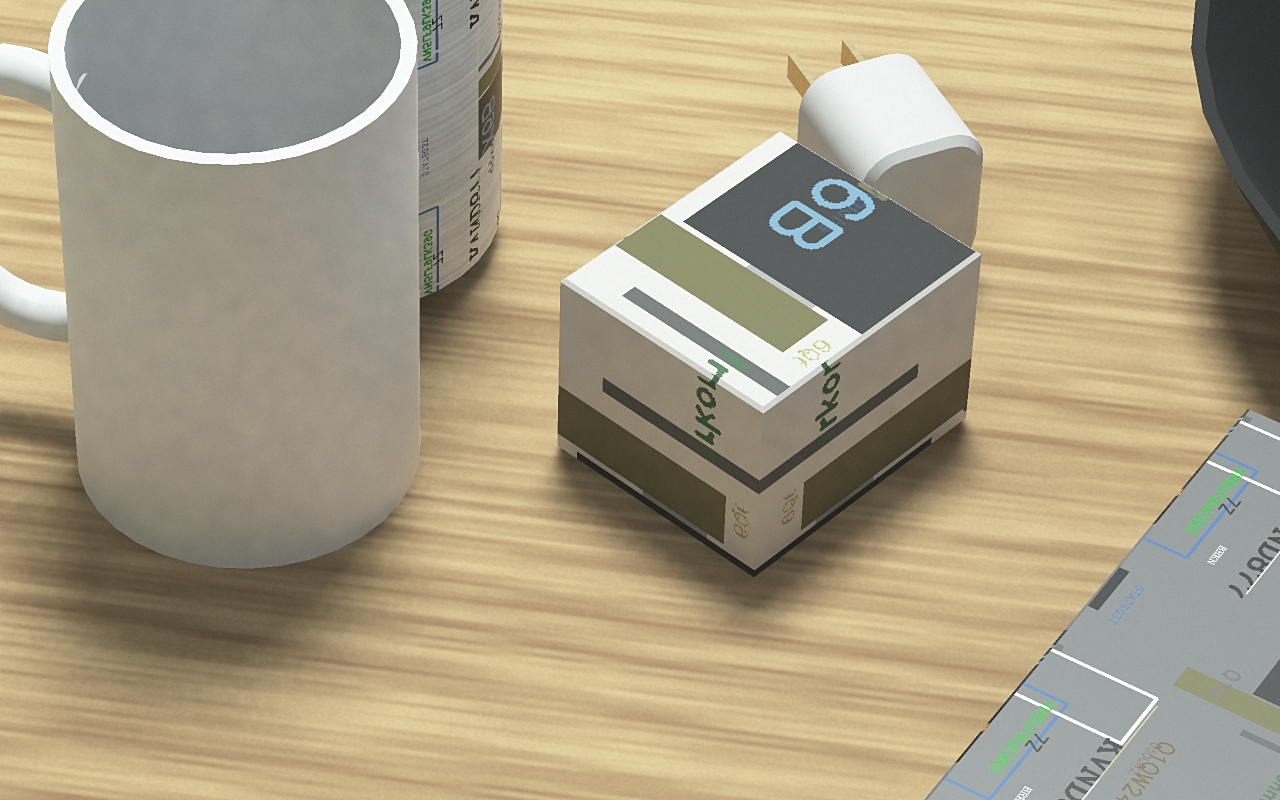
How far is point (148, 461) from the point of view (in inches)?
38.28

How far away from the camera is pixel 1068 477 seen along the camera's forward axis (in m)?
1.011

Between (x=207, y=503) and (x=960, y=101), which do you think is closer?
(x=207, y=503)

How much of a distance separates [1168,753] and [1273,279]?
8.05 inches

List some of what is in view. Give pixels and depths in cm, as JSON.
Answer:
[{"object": "box", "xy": [766, 351], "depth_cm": 96.8}]

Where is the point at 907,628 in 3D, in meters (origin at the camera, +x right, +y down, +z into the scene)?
(0.052, 0.045, 0.978)

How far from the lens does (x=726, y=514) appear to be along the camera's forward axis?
98.2cm

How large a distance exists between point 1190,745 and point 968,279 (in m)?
0.146

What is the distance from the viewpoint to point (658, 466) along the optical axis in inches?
39.00

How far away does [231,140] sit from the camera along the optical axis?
0.997 meters

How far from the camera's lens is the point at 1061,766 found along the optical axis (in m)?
0.873

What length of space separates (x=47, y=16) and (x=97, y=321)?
0.170 meters

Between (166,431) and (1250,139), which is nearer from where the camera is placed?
(166,431)

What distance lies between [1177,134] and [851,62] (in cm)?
7.7

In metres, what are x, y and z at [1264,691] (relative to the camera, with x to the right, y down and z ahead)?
(0.111, 0.052, 0.887)

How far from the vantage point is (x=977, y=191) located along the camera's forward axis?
1041 mm

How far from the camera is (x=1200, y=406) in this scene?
3.369 feet

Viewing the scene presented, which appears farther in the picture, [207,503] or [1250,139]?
[1250,139]
